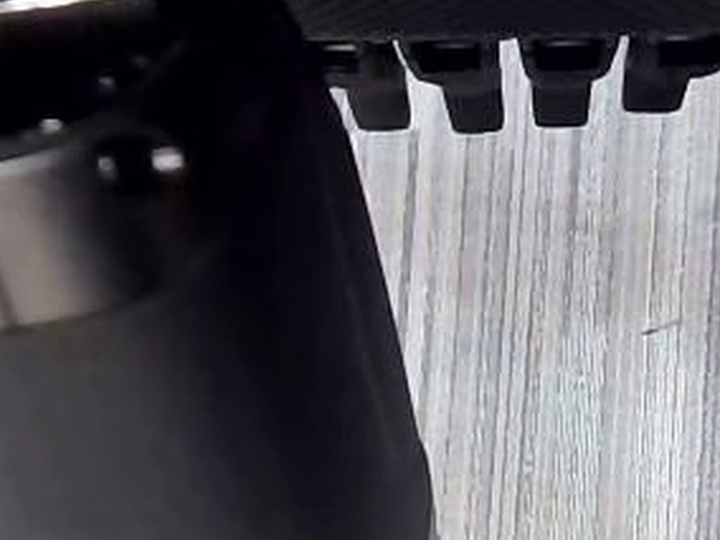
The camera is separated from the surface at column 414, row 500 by 7 centimeters.
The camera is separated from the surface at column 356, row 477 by 6 centimeters.
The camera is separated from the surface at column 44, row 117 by 6 centimeters.
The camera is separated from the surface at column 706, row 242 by 54 centimeters.
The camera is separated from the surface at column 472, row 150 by 66 centimeters.
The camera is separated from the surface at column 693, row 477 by 54 centimeters.
